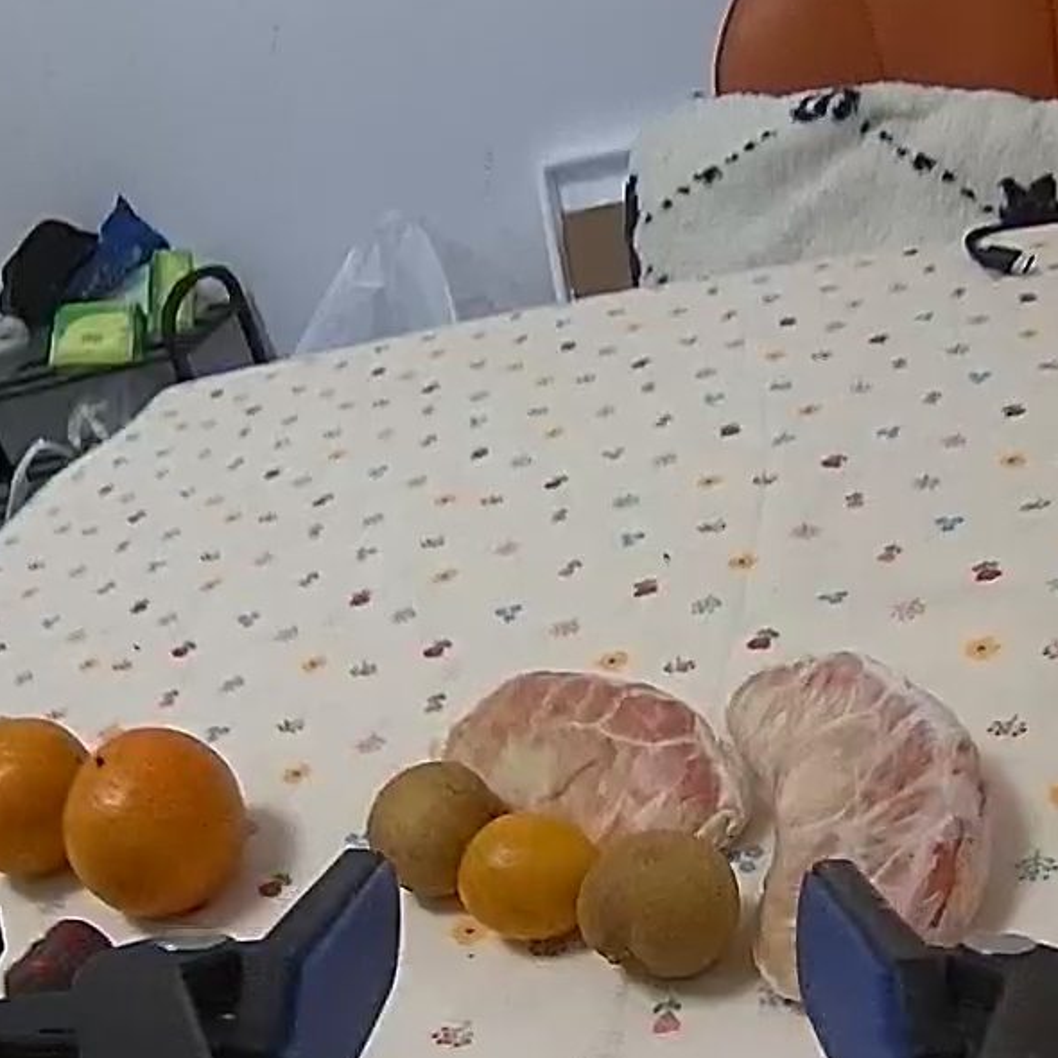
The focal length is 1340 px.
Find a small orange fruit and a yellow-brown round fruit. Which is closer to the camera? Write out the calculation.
Small orange fruit: pixel (153, 822), depth ≈ 26.5 cm
Yellow-brown round fruit: pixel (660, 902), depth ≈ 21.8 cm
Comparison: 21.8 < 26.5
Closer: yellow-brown round fruit
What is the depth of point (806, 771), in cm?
24.8
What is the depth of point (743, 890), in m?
0.241
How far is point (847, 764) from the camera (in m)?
0.243
